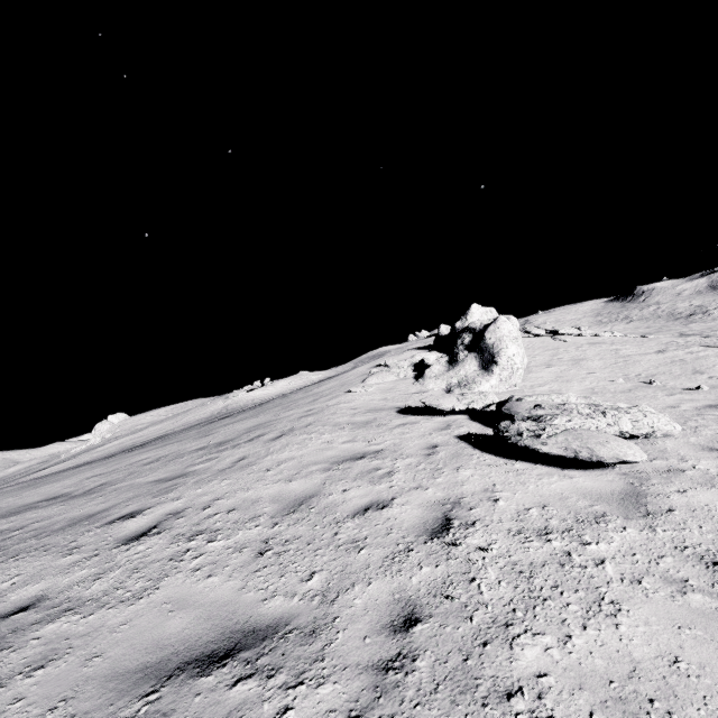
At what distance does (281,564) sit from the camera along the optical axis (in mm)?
3742

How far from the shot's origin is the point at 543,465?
5352 millimetres

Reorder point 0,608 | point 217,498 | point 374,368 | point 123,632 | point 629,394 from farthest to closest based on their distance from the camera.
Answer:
1. point 374,368
2. point 629,394
3. point 217,498
4. point 0,608
5. point 123,632

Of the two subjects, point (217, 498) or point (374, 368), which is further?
point (374, 368)

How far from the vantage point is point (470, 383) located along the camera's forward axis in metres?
12.0

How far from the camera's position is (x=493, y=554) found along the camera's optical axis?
331 cm

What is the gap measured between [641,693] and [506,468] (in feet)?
11.3

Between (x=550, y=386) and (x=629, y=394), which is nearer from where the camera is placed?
(x=629, y=394)

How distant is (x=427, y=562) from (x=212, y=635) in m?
1.90

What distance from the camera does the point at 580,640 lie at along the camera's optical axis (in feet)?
7.61

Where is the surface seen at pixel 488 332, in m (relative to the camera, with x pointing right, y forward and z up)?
(4.50, 12.48, 0.92)

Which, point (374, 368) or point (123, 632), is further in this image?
point (374, 368)

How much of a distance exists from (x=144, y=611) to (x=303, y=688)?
2025mm

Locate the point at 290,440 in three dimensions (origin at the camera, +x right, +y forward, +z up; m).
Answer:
(-1.61, 8.40, -1.90)

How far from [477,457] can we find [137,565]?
4.90 metres

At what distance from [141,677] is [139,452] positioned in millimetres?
12557

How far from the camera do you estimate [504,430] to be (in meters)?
6.00

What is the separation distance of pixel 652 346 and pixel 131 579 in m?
21.1

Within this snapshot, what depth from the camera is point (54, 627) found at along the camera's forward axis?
3324mm

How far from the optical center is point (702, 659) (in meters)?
2.10

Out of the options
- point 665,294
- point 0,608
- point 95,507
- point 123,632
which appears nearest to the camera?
point 123,632

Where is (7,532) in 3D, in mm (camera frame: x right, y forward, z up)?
(-6425, 6559, -3167)

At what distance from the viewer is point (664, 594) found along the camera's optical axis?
105 inches
